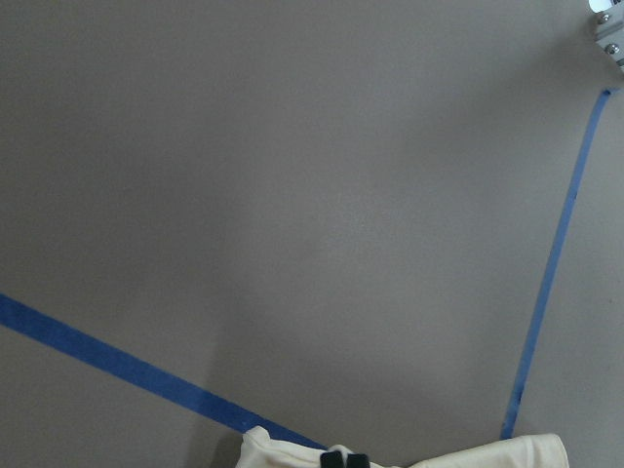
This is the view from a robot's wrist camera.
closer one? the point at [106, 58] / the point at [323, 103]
point at [106, 58]
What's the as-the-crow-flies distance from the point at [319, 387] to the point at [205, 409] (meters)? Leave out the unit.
0.058
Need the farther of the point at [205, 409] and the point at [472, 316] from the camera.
point at [472, 316]
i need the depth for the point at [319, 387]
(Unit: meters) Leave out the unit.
0.231
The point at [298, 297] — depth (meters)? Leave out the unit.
0.233
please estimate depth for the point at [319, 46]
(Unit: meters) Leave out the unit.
0.256
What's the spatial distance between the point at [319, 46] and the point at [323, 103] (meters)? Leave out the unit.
0.034
